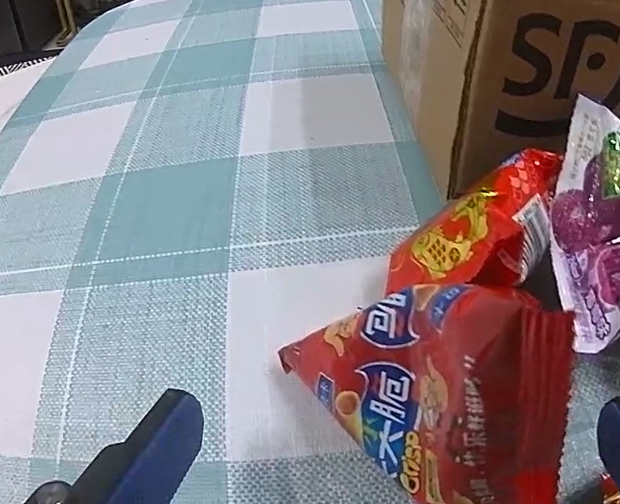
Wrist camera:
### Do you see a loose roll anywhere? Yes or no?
no

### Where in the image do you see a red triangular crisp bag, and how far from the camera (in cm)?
x=451, y=431, 10.8 cm

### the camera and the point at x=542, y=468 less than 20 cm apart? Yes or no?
yes

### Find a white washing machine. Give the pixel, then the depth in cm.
not in view

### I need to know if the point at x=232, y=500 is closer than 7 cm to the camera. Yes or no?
no

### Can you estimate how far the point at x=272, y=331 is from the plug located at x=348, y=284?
no plug in this image

